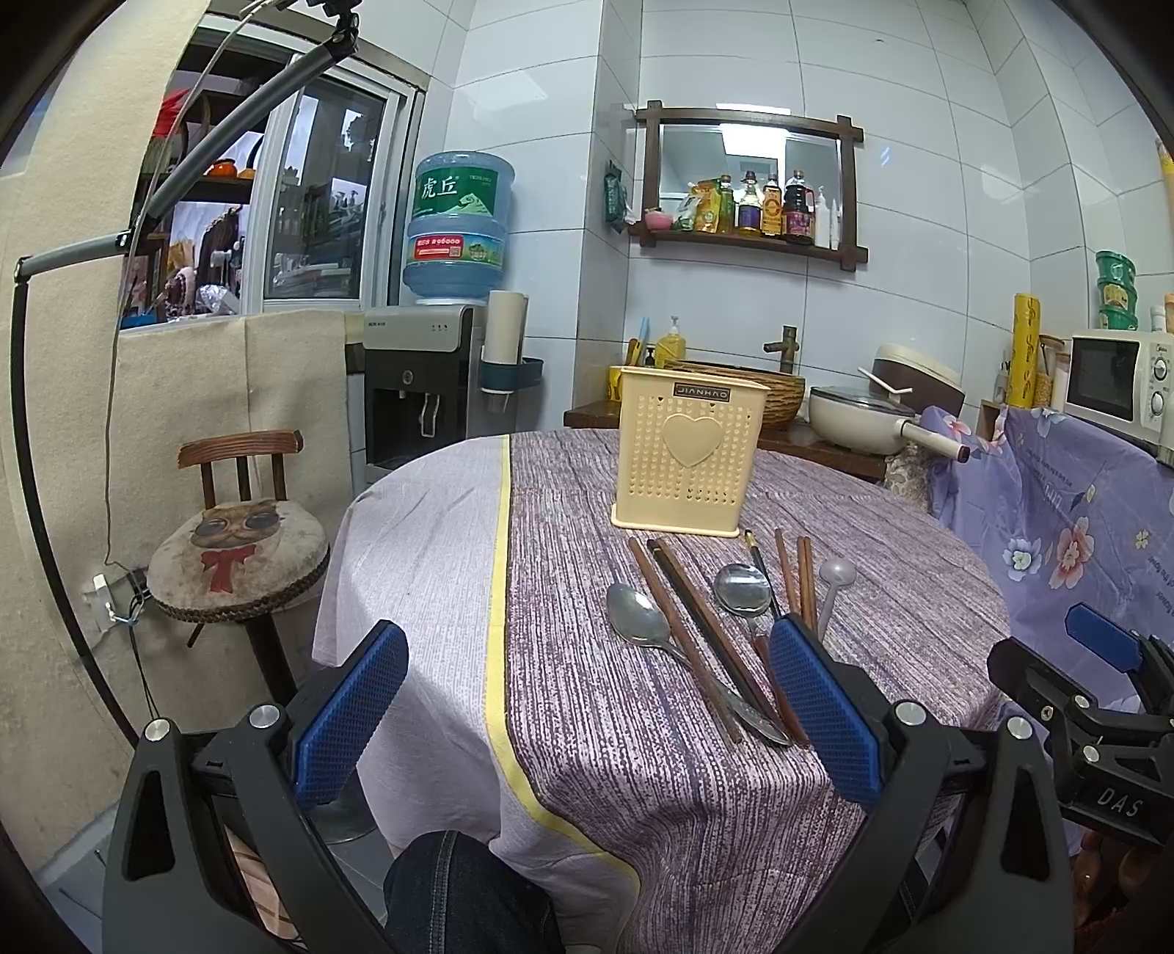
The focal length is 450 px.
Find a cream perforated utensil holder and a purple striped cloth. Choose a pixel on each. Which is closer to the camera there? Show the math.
Cream perforated utensil holder: at (687, 428), depth ≈ 40.2 cm
Purple striped cloth: at (731, 836), depth ≈ 16.8 cm
Compare the depths: 16.8 < 40.2
Answer: purple striped cloth
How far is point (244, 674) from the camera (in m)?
0.678
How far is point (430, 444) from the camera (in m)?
1.025
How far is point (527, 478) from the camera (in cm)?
56.3
